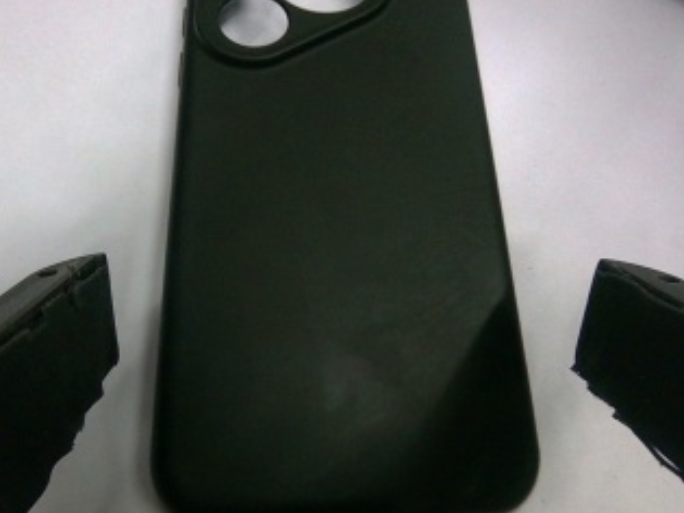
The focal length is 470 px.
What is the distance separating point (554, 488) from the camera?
10.6 centimetres

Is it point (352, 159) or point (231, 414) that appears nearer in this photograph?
point (231, 414)

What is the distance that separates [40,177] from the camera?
10.9 centimetres

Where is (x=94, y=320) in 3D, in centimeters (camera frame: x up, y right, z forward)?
(-1.1, -4.2, 7.6)

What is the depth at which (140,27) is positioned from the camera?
4.99 inches

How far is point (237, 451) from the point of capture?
0.299ft

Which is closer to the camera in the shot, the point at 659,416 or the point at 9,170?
the point at 659,416

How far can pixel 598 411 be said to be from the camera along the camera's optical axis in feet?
0.370

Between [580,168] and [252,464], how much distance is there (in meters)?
0.113

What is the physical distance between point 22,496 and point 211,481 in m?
0.036

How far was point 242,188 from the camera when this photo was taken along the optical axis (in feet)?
0.352

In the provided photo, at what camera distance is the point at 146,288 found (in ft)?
0.344

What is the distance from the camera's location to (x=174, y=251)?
102 mm

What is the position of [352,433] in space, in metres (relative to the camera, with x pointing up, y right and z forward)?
(-0.036, 0.002, 0.096)

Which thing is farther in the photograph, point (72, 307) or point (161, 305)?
point (161, 305)

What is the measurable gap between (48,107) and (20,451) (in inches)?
3.60

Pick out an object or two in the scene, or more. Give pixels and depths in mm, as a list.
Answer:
- plain black phone case [346, 266]: 106 mm

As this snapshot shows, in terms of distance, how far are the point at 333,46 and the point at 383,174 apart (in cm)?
3.8
